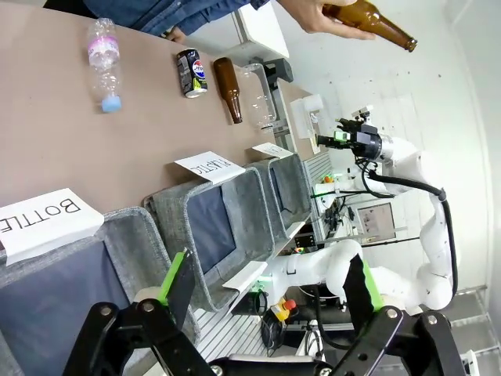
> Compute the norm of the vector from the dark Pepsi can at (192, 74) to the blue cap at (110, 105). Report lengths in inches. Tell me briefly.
Estimated: 10.2 inches.
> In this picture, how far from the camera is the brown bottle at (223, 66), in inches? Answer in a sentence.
Its depth is about 30.7 inches.
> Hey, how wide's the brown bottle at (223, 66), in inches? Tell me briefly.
Close to 2.2 inches.
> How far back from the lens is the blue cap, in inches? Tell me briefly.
Estimated at 18.0 inches.
